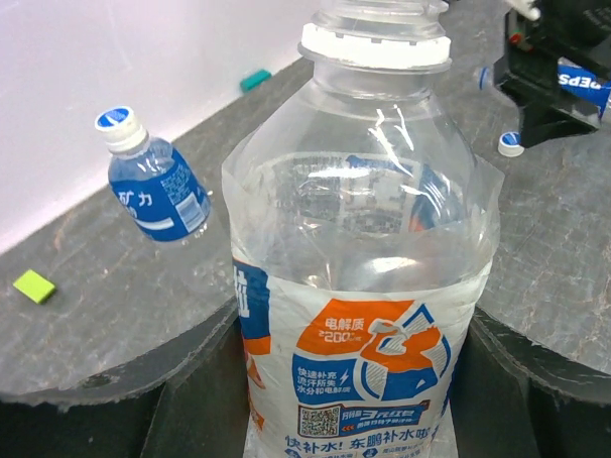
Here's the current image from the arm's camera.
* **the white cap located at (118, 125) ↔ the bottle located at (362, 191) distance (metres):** 0.308
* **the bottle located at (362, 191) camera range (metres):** 0.084
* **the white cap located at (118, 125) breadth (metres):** 0.028
